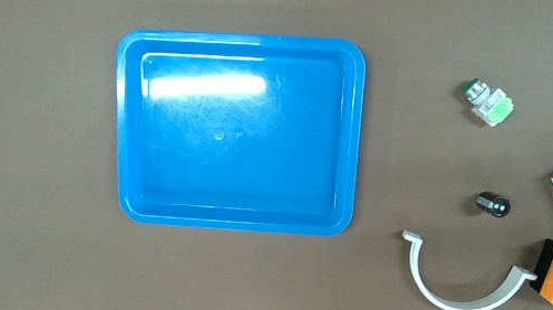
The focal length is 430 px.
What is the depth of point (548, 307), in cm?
63.8
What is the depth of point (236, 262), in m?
0.646
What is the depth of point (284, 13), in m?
0.572
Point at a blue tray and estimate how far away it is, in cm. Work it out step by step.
Pixel: (237, 126)
Opposite edges: (118, 127), (358, 138)
Apparent size = √((358 - 118)² + (138 - 127)²) = 240 px
Real size ≈ 32.9 cm
Distance from the camera = focal length × real size / apparent size = 430 × 32.9 / 240 = 58.9 cm
